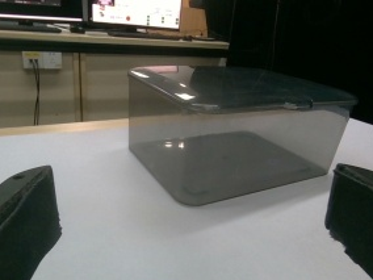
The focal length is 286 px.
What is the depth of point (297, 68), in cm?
146.4
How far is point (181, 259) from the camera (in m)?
0.214
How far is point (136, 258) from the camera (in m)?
0.211
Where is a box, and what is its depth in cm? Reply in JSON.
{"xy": [236, 129], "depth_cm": 25.5}
